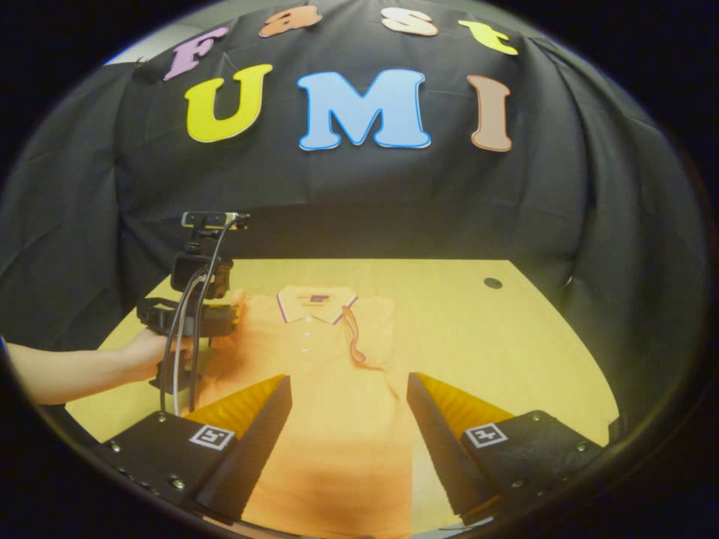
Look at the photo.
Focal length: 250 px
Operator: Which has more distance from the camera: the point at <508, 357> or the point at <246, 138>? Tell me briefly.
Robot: That would be the point at <246, 138>.
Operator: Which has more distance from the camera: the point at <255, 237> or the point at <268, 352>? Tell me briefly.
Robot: That would be the point at <255, 237>.
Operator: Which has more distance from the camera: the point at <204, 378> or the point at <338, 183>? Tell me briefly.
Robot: That would be the point at <338, 183>.
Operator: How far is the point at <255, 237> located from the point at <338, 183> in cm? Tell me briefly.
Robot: Straight line: 31.2 cm.
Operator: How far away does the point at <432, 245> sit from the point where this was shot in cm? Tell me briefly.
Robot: Around 69.7 cm.
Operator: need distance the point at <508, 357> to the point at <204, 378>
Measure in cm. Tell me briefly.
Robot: Straight line: 53.7 cm.
